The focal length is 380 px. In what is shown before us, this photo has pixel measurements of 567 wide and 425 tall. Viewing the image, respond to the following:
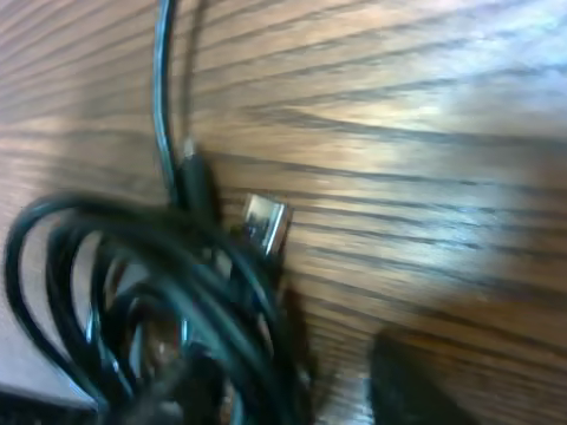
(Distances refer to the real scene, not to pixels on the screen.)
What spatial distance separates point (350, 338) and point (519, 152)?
61 millimetres

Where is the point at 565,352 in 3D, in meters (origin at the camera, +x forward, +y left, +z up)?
(0.076, -0.058, -0.029)

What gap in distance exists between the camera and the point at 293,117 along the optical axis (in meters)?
0.107

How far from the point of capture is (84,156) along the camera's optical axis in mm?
163

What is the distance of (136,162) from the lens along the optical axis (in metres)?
0.145

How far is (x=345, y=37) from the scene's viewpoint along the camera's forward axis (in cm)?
9.6

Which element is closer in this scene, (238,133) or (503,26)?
(503,26)

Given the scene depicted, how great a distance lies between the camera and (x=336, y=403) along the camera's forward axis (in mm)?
106

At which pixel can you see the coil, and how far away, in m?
[130, 294], 0.138 m

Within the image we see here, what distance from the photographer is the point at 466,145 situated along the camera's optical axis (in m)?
0.083

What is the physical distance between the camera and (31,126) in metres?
0.184

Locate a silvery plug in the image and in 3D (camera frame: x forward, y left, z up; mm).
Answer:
[265,224], at (113, 5, -4)

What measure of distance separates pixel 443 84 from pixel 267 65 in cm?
5.0

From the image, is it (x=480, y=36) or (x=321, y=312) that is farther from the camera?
(x=321, y=312)

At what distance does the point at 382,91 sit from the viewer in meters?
0.092

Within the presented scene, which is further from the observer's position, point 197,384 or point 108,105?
point 108,105

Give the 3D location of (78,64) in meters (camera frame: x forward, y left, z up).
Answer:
(0.160, 0.084, 0.061)

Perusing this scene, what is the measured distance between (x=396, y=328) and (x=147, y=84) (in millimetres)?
116
